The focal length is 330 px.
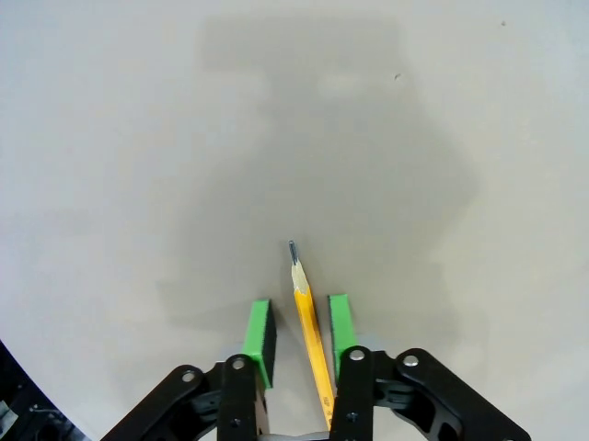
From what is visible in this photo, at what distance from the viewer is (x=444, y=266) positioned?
0.14 m

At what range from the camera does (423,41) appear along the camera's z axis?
4.34 inches

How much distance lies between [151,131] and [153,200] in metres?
0.03

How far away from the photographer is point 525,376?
6.76 inches

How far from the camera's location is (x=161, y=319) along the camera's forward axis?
0.555ft

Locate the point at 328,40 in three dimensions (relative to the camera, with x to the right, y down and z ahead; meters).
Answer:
(0.012, -0.071, 0.114)

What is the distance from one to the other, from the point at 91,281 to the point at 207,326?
7.3 cm

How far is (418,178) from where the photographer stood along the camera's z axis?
131 mm

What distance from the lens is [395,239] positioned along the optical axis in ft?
0.47

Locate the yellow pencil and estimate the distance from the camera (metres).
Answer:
[308,325], 0.154 metres

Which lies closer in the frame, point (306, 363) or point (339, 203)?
point (339, 203)

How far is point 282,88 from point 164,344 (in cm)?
15.1

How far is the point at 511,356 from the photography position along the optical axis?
16.5cm

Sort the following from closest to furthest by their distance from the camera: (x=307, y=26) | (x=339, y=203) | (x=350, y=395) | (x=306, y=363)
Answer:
(x=350, y=395), (x=307, y=26), (x=339, y=203), (x=306, y=363)

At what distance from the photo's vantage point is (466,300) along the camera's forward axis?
152mm

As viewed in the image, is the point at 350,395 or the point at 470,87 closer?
the point at 350,395

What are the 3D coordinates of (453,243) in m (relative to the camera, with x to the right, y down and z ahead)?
(0.071, 0.007, 0.141)

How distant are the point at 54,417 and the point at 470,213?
2.68 m
